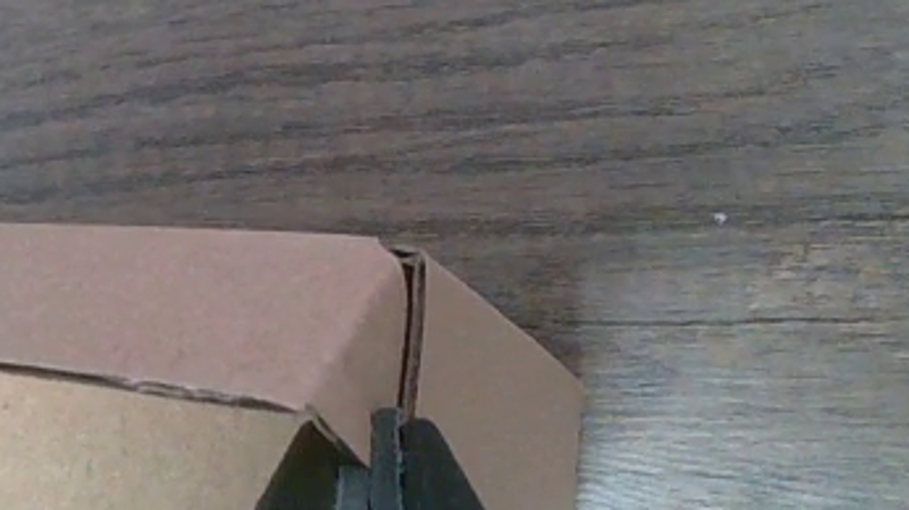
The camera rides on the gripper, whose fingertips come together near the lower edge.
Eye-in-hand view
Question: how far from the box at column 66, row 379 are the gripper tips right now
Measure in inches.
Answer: approximately 1.2 inches

